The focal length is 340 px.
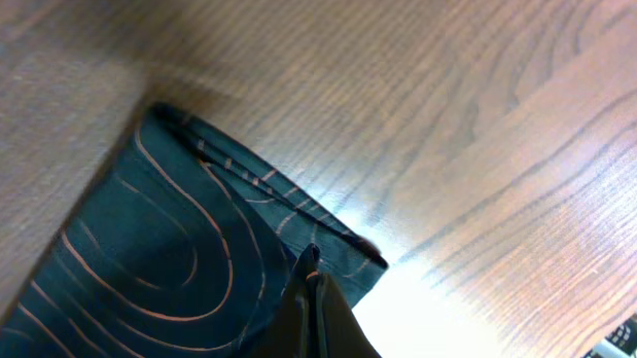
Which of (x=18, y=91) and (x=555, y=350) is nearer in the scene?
(x=18, y=91)

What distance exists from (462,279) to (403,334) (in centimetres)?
5.8

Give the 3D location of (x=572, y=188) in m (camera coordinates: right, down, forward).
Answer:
(0.185, 0.007, 0.245)

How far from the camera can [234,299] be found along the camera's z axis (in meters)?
0.189

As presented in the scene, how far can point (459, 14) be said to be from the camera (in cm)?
18.0

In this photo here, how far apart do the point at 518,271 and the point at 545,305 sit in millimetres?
55

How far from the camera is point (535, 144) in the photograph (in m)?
0.223

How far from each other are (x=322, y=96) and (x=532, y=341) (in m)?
0.281

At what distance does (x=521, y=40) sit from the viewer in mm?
196

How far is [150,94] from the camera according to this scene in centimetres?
14.9

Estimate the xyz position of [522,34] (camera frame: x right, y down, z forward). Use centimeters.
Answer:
(11.8, -8.4, 19.5)

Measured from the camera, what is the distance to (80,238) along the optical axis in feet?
0.513

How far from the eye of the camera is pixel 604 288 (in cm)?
29.3

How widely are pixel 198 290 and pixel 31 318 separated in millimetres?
79

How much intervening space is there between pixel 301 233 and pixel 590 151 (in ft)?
0.703

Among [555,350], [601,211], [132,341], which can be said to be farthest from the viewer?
[555,350]

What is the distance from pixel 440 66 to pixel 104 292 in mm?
215

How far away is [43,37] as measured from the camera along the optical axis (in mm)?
132

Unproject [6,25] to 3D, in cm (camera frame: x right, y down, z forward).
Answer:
(-12.2, -6.0, 12.8)

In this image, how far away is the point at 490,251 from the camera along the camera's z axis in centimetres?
24.0

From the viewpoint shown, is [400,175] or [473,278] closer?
[400,175]

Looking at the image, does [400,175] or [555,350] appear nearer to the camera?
[400,175]

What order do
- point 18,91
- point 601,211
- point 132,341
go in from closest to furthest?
1. point 18,91
2. point 132,341
3. point 601,211
